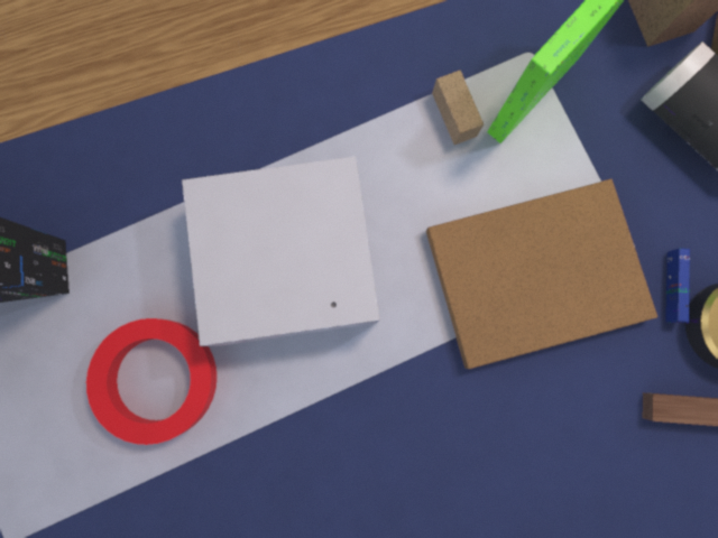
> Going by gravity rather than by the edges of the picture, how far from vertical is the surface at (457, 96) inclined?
About 90 deg
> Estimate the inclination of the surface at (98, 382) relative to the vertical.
About 90 deg
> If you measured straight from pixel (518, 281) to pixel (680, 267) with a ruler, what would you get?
About 0.151 m
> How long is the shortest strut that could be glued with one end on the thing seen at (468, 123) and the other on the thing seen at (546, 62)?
About 0.011 m
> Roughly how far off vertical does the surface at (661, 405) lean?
About 90 deg
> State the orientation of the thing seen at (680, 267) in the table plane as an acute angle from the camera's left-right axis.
About 85 deg
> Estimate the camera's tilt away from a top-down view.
About 7 deg
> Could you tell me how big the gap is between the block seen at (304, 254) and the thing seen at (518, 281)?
About 0.060 m
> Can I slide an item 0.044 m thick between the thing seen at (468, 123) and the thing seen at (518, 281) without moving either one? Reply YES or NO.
YES
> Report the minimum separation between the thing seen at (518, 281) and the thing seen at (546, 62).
About 0.065 m
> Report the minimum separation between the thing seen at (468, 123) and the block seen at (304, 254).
About 0.104 m
